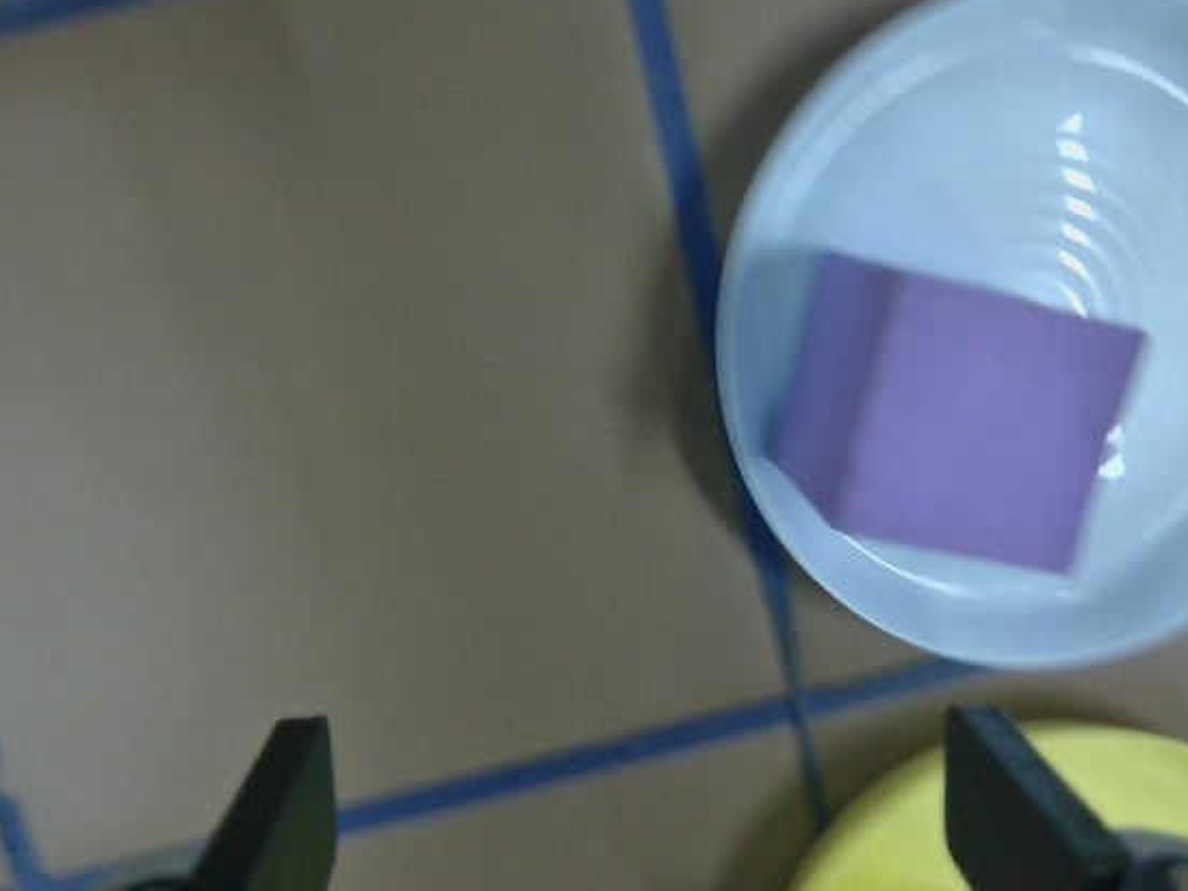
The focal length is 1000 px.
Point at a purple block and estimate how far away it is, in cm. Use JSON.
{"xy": [950, 412], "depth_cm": 23.8}
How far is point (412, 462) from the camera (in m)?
0.291
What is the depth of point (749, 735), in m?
0.315
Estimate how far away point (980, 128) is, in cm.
27.9
